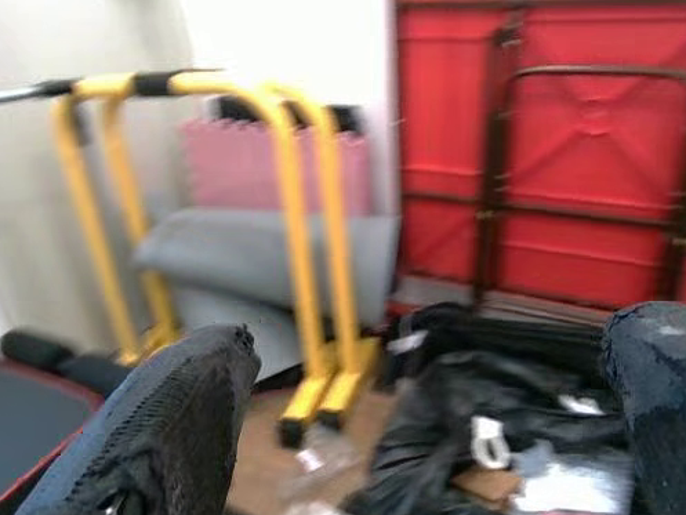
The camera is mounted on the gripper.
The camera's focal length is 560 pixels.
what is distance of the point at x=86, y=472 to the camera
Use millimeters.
63 mm
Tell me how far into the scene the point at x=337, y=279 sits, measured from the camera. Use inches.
47.5 in
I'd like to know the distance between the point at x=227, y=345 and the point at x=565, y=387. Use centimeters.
100.4 cm
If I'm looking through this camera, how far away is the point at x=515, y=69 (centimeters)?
108.6 cm
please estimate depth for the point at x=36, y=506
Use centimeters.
6.3 cm
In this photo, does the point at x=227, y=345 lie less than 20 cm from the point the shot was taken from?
yes
